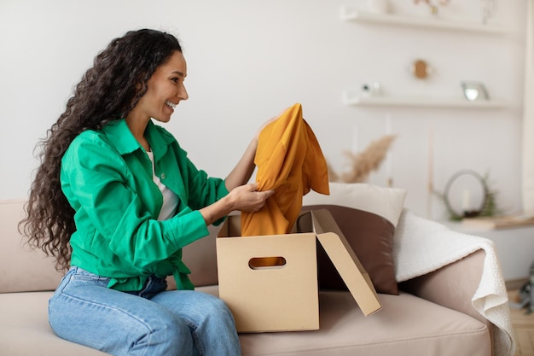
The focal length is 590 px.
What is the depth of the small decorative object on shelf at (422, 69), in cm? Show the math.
Edge pixels: (421, 58), (421, 79)
Real size ≈ 12.7 cm
Size in the image = 79 - 58 = 21 px
Distance from the camera = focal length · real size / size in the image = 590 · 12.7 / 21 = 356.8 cm
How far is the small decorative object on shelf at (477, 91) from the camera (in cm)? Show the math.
Edge pixels: (462, 91), (487, 91)
Real size ≈ 16.0 cm
Size in the image = 487 - 462 = 25 px
Distance from the camera = focal length · real size / size in the image = 590 · 16.0 / 25 = 377.6 cm
